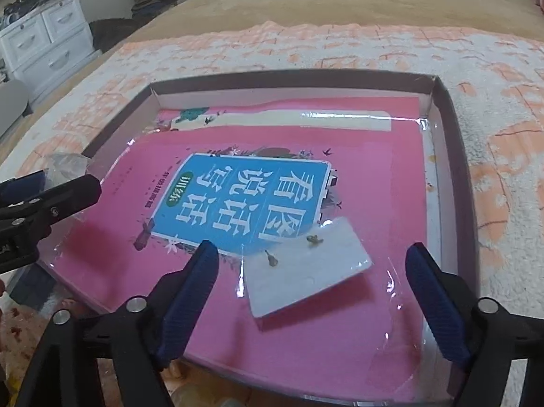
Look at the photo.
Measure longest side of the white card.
roughly 63 millimetres
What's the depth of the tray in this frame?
roughly 174 millimetres
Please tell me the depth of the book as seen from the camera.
roughly 187 millimetres
